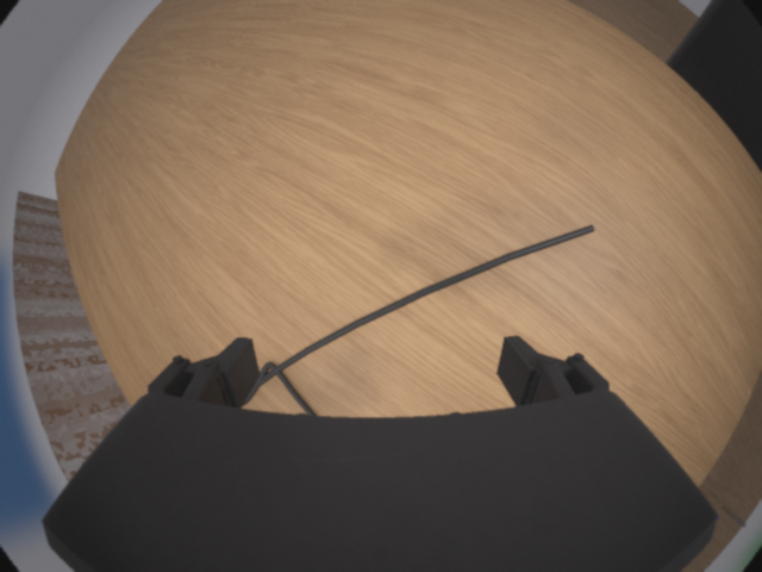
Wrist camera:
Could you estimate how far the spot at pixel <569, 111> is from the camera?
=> About 21.1 centimetres.
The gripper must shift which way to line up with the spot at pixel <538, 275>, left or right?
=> Right.
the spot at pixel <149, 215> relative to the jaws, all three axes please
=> 34.6 centimetres to the left; 6.6 centimetres up; 24.4 centimetres forward.
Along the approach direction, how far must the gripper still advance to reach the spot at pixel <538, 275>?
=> About 10.5 centimetres.
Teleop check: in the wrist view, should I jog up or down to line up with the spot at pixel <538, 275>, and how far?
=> 0.7 centimetres up.
